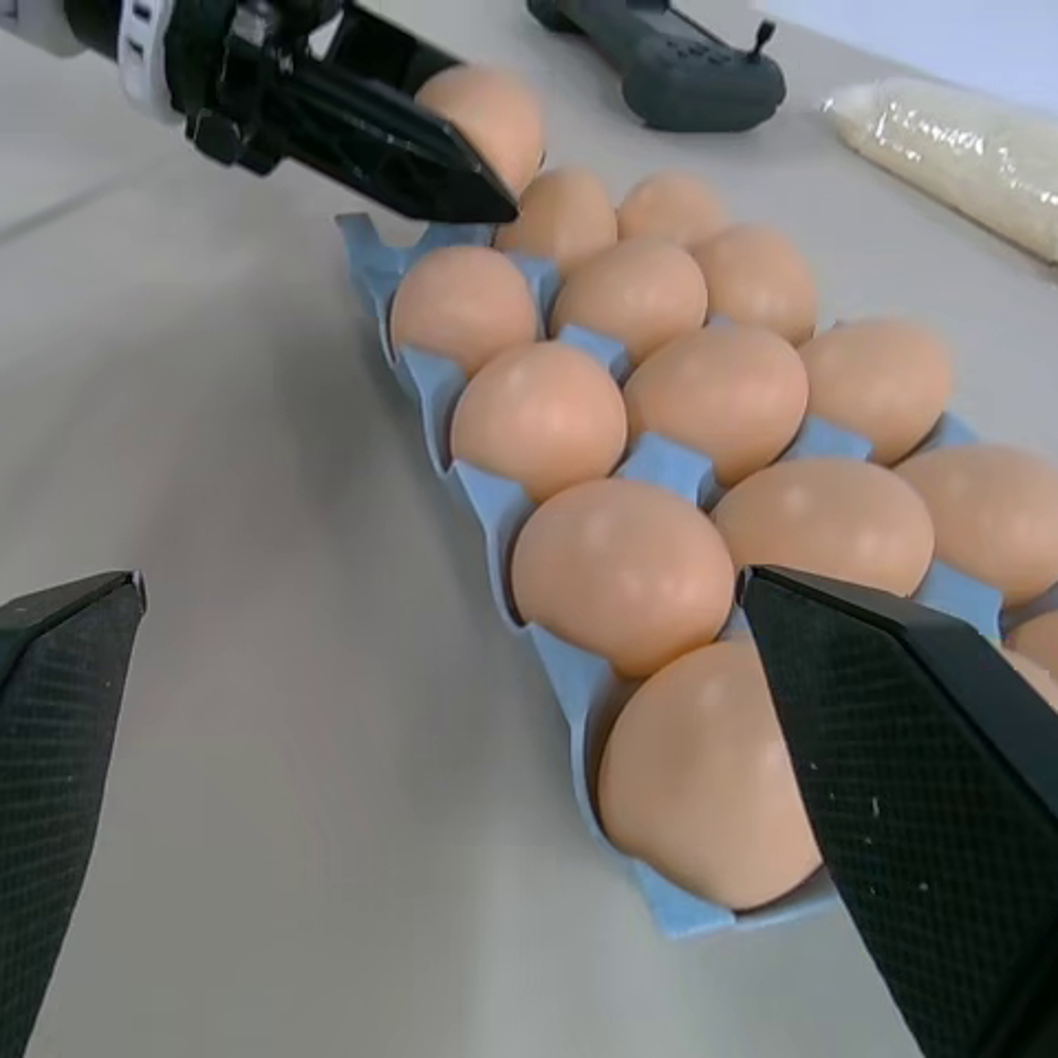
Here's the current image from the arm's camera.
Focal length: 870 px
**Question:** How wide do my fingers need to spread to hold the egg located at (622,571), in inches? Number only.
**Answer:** 1.7

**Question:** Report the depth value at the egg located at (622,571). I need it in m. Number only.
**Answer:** 0.161

